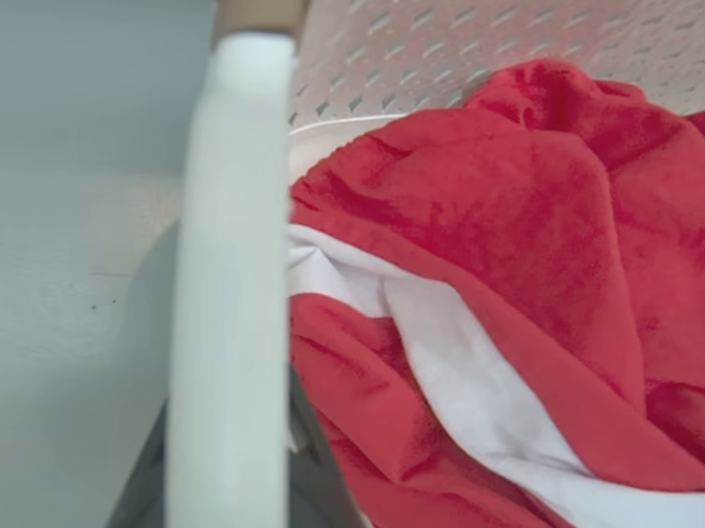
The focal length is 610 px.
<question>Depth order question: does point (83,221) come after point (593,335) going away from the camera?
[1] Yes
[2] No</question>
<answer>[1]</answer>
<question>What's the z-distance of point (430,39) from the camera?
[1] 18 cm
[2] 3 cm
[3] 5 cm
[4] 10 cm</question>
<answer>[1]</answer>
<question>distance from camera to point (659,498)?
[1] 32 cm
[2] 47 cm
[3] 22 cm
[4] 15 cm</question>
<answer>[4]</answer>
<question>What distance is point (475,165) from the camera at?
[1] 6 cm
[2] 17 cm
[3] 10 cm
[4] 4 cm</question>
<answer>[2]</answer>
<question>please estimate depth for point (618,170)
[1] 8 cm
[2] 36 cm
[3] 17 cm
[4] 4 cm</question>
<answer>[3]</answer>
